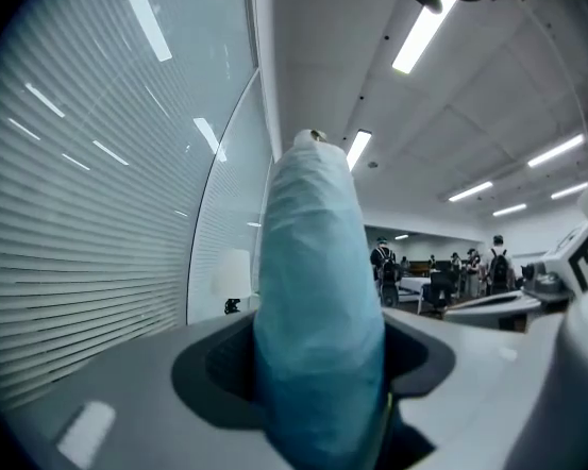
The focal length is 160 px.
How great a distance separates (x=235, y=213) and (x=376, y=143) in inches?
131.85

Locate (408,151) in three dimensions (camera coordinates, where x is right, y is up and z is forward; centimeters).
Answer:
(259.3, 193.3, 286.1)

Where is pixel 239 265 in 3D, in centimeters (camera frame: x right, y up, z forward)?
(-21.3, -11.9, 61.7)

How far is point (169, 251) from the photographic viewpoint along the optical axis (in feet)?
1.76

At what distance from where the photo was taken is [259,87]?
1.02m

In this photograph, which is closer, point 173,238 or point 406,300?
point 173,238

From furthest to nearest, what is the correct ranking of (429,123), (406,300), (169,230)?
1. (406,300)
2. (429,123)
3. (169,230)

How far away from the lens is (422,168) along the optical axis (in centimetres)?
326.1

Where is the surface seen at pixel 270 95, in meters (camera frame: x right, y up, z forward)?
(-0.262, 1.353, 1.261)

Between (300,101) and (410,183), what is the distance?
4.02m

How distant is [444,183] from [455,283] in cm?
330.8

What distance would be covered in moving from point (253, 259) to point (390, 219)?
3.79 m

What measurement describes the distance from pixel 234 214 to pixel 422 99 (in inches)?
126.82

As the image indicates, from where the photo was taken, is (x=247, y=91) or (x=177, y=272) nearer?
(x=177, y=272)

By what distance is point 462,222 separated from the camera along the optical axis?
377.9 cm

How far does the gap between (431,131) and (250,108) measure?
3383 mm

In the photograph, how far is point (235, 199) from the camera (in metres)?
1.10

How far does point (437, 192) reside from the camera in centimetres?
391.2

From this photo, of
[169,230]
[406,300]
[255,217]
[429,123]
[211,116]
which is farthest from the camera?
[406,300]

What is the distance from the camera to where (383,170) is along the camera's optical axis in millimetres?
3787

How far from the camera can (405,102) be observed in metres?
1.78

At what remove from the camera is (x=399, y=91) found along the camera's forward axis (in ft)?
5.38

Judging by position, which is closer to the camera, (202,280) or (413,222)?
(202,280)
